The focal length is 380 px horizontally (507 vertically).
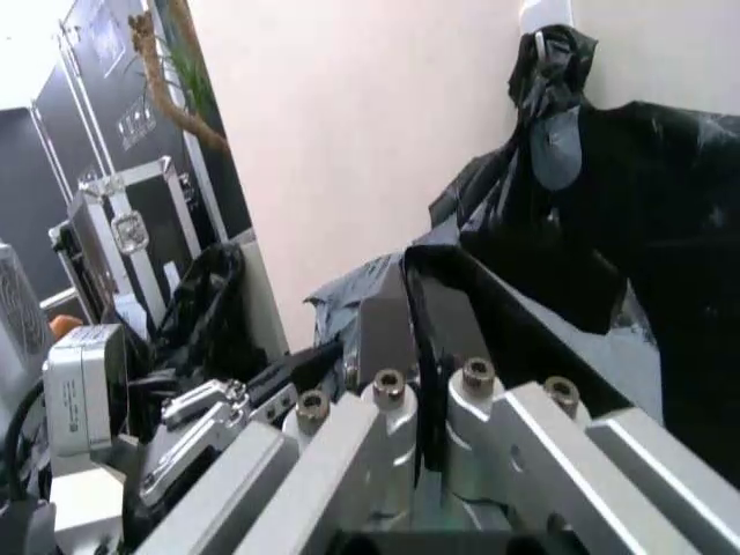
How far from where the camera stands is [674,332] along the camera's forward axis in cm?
36.7

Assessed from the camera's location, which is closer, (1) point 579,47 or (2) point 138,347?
(1) point 579,47

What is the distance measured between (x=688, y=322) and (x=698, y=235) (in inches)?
2.59

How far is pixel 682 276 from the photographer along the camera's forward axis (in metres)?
0.35

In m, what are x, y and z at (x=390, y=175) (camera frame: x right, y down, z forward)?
(0.036, -0.118, 0.570)

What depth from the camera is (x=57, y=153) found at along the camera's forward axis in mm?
2162

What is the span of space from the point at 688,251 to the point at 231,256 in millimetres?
1036

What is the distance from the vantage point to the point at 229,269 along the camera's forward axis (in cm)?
109.5

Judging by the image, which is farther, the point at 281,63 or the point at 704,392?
the point at 281,63

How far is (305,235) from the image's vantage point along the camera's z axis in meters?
0.72

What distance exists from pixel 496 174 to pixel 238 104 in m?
0.52

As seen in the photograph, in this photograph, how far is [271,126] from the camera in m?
0.68

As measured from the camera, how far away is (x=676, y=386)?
0.38 m

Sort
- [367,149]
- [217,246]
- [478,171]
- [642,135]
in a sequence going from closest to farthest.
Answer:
[642,135] < [478,171] < [367,149] < [217,246]

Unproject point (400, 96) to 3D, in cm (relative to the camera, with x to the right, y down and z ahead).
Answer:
(4.8, -19.0, 52.2)

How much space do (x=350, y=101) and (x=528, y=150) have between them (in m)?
0.28

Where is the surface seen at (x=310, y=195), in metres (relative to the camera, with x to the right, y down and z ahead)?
(-0.100, -0.113, 0.679)

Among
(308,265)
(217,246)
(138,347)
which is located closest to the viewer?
(308,265)

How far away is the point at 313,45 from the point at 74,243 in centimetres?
158.1

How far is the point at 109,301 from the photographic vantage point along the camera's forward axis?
3.410 ft

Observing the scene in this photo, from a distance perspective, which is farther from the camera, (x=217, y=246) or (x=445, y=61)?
(x=217, y=246)

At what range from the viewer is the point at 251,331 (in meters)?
1.19
